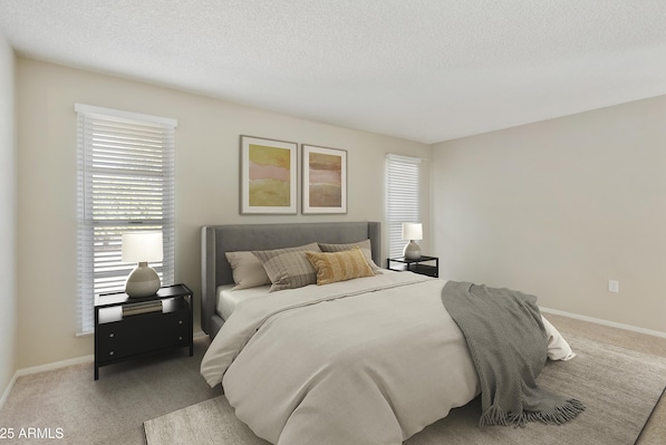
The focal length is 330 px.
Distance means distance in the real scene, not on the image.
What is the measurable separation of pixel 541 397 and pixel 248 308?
207 centimetres

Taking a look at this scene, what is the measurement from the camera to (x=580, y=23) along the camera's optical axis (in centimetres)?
202

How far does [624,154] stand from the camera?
355 cm

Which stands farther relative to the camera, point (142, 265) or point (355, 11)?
point (142, 265)

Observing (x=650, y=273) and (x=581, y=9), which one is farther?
(x=650, y=273)

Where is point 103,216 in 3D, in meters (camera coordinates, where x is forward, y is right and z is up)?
(2.90, -1.98, 0.05)

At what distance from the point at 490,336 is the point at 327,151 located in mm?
2961

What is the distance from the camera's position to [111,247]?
2945 mm

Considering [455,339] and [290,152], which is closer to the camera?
[455,339]

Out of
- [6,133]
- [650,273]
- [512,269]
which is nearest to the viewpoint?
[6,133]

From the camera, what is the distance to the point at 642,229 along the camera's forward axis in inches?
136

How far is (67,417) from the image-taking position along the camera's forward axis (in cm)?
211

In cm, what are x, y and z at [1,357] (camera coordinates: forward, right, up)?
(225, -218, -89)

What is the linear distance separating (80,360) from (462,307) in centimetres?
316

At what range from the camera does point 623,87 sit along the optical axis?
306 cm

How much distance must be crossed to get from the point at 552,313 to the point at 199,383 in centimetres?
411

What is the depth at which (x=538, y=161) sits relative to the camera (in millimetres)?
4245

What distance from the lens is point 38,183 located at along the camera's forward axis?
2.67 m

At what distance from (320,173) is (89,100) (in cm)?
241

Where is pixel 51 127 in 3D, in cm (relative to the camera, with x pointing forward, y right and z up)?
(271, -227, 77)

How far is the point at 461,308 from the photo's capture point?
2346 mm

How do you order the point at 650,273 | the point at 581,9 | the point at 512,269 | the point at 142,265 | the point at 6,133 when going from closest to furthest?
the point at 581,9 → the point at 6,133 → the point at 142,265 → the point at 650,273 → the point at 512,269

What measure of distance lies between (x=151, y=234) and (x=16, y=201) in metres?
0.96
